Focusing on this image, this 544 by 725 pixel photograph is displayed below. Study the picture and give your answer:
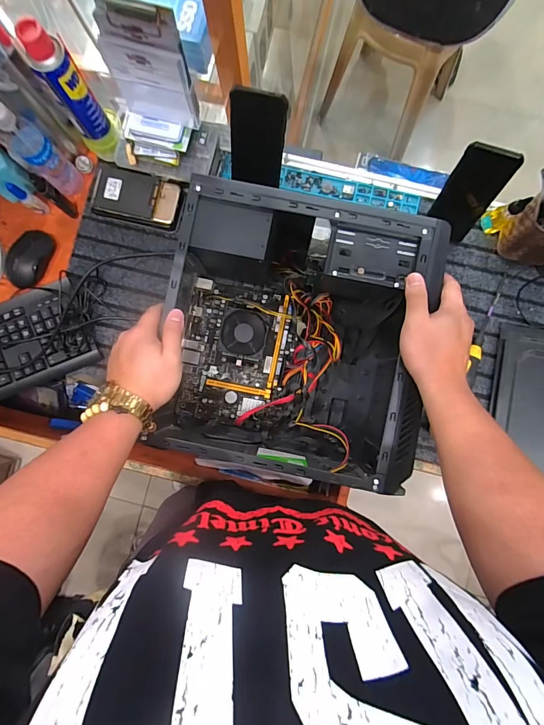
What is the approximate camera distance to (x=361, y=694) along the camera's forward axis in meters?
0.211

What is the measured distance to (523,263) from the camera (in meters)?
0.620

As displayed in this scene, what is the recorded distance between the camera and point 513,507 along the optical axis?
1.049 feet

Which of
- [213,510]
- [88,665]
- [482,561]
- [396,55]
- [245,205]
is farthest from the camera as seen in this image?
[396,55]

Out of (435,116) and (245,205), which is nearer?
(245,205)

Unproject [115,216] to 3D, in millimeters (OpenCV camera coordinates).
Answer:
(-263, -246, 621)

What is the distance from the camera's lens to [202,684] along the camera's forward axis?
18.9 cm

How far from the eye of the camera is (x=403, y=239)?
0.467 m

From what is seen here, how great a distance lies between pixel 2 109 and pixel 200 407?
1.580 ft

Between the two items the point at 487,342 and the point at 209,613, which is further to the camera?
the point at 487,342

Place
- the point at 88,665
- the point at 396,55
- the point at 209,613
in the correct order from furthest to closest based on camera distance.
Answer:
1. the point at 396,55
2. the point at 209,613
3. the point at 88,665

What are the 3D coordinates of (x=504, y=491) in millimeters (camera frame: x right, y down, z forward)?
(208, 115, 331)

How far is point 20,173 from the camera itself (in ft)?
1.978

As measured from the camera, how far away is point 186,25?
0.522 meters

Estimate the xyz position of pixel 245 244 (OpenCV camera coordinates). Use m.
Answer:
(-0.034, -0.151, 0.472)

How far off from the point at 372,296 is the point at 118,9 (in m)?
0.456

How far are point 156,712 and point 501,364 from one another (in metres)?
0.639

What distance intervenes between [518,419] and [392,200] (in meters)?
0.428

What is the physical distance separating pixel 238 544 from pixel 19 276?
57.7 cm

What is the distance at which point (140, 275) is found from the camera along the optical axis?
64.5 cm

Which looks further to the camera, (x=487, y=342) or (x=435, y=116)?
(x=435, y=116)

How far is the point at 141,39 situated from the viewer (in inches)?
17.34

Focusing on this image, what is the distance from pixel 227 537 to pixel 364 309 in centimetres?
40.2
